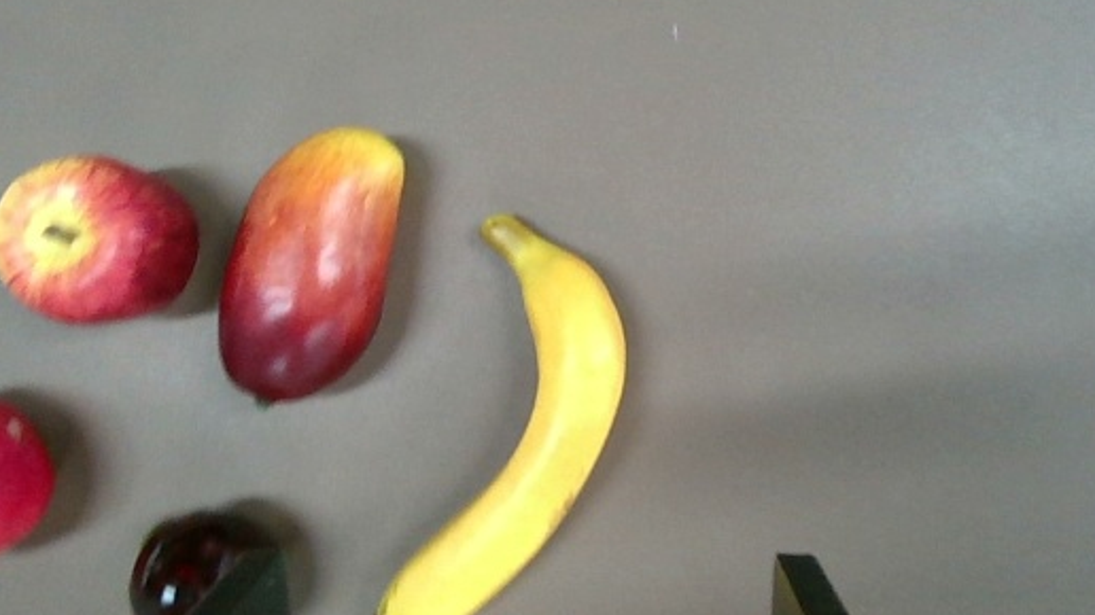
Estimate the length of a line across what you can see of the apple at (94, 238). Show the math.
True span: about 6.5 cm
Edge pixels: (94, 157), (94, 321)
Span in pixels = 321 - 157 = 164 px
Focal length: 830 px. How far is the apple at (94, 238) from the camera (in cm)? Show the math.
Distance = focal length * true span / span in pixels = 830 * 6.5 / 164 = 32.9 cm
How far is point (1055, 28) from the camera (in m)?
0.370
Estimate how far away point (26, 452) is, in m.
0.349
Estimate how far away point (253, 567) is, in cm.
14.1
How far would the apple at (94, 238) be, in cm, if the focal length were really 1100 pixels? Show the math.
Distance = focal length * true span / span in pixels = 1100 * 6.5 / 164 = 43.6 cm
